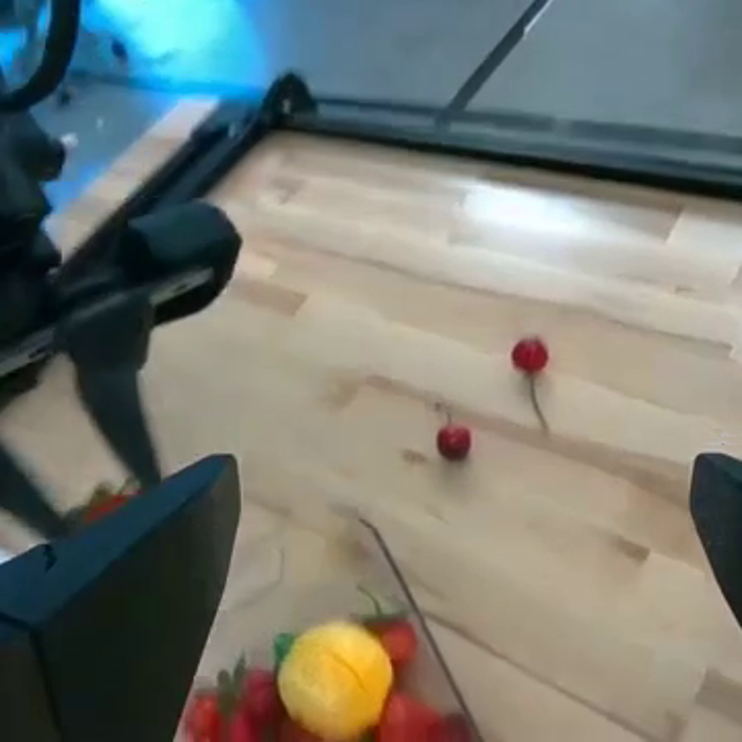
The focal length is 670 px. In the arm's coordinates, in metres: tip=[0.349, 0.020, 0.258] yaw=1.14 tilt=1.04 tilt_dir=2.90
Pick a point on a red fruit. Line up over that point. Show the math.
Red fruit: at (528, 351)
Where the gripper would land: (621, 740)
Gap right in the picture ≈ -0.020 m
Gap up in the picture ≈ 0.223 m
Picture right, in the arm's axes = (cos(yaw), sin(yaw)) = (cos(1.14), sin(1.14)) = (0.418, 0.909)
Picture up, in the arm's axes = (-sin(yaw), cos(yaw)) = (-0.909, 0.418)
Move = gap right × picture right + gap up × picture up = -0.020 × (0.418, 0.909) + 0.223 × (-0.909, 0.418) = (-0.211, 0.075) m
New position = tip + move = (0.349, 0.020) + (-0.211, 0.075) = (0.138, 0.095) m
Distance to move = √((-0.211)² + 0.075²) = 0.224 m
Lined up to begin with (within 0.02 m)? 0.224 ≥ 0.02, so no
